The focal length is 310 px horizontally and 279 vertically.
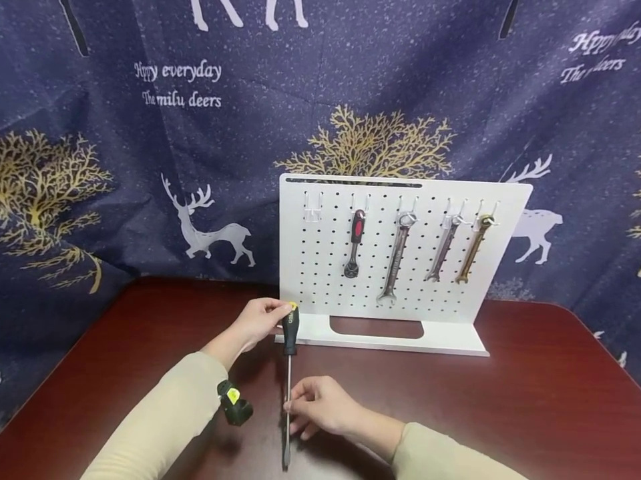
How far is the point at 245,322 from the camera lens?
0.460 m

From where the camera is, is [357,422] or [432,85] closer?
[357,422]

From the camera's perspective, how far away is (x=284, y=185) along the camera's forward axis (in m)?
0.514

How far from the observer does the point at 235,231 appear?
61.2 centimetres

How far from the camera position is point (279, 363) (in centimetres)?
55.0

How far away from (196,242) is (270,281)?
0.195 m

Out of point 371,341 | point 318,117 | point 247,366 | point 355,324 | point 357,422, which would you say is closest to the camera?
point 357,422

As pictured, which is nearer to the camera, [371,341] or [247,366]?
[247,366]

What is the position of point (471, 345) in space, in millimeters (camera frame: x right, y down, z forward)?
(285, 223, 611)

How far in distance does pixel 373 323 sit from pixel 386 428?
298 millimetres

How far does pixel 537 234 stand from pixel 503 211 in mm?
179

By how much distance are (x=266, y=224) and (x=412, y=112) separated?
1.056 feet

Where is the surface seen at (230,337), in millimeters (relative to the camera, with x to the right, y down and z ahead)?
(-126, 152, 433)

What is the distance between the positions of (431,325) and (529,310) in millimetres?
248

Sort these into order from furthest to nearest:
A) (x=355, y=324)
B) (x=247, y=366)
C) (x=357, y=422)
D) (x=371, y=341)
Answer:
1. (x=355, y=324)
2. (x=371, y=341)
3. (x=247, y=366)
4. (x=357, y=422)

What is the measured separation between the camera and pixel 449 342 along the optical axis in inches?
24.32

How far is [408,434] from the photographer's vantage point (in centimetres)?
36.1

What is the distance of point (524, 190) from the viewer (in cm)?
51.4

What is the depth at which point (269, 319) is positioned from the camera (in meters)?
0.481

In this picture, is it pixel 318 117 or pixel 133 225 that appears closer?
pixel 318 117

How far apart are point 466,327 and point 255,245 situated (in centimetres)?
46.7

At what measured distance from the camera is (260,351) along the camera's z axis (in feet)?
1.875

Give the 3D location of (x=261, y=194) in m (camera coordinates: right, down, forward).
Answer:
(-0.100, -0.085, 0.522)
